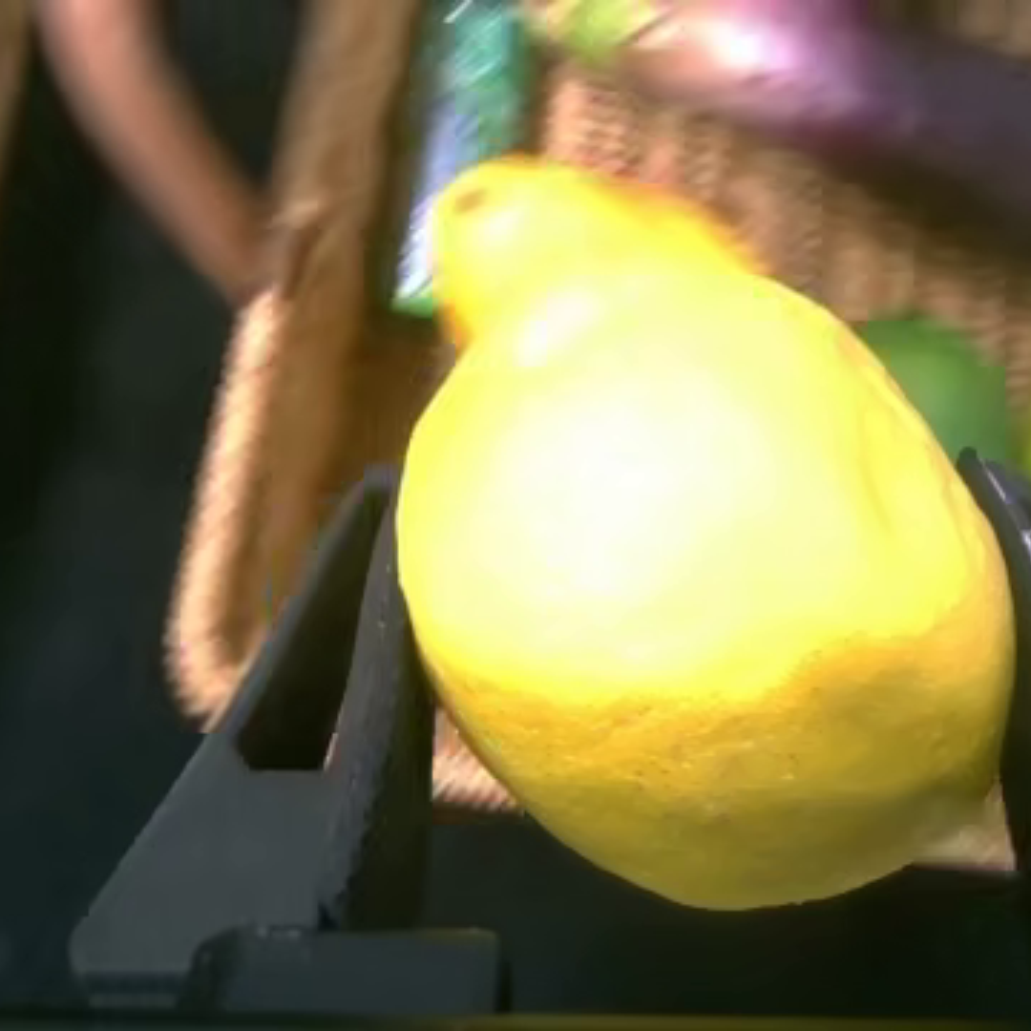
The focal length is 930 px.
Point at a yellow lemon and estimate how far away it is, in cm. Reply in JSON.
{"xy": [697, 574], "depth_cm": 8.5}
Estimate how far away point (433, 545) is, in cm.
9.6
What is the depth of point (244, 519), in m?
0.174
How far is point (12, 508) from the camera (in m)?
0.228
